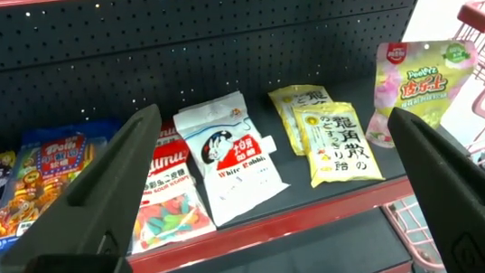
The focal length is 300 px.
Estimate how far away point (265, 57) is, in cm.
62.5
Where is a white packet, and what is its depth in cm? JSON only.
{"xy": [215, 127], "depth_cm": 55.2}
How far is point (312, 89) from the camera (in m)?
0.687
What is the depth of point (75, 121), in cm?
58.3
